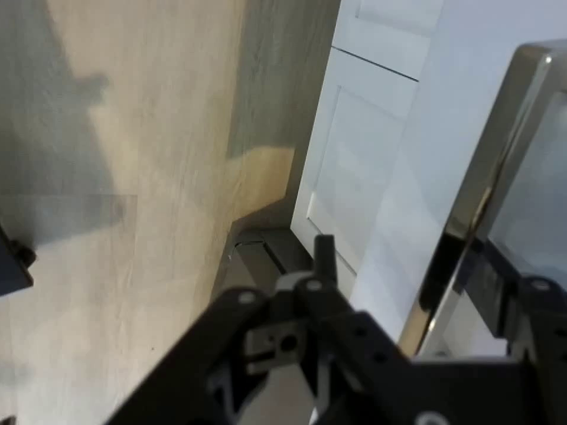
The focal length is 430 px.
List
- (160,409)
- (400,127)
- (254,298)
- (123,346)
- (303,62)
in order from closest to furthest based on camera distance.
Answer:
(160,409) < (254,298) < (400,127) < (303,62) < (123,346)

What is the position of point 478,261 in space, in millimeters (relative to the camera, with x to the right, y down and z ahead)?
(70, 18, 150)

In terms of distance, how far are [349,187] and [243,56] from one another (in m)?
0.331

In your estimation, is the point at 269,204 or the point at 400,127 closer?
the point at 400,127

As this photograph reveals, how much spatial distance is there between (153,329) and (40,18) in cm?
70.1

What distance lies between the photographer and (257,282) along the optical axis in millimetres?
839

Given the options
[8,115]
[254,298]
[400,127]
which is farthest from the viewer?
[8,115]

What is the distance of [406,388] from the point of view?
75mm

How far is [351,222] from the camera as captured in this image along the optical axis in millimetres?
739

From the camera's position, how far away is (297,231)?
3.026 feet

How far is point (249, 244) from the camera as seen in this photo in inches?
37.97

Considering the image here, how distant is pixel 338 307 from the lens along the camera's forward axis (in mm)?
111

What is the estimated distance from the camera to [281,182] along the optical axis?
101.0 cm

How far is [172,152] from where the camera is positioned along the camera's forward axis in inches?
34.62

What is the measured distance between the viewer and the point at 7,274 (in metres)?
0.795

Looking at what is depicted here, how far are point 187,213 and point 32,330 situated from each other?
0.402 m

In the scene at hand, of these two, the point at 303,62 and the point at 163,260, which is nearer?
the point at 303,62

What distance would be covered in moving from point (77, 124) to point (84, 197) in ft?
0.473

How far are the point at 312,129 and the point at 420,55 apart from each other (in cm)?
31.1

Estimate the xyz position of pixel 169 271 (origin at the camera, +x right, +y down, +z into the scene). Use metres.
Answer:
(-0.259, 0.136, 1.016)

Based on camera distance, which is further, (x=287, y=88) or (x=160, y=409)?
(x=287, y=88)

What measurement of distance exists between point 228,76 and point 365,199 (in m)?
0.369

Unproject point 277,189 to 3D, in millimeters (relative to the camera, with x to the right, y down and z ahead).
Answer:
(-12, -54, 1015)
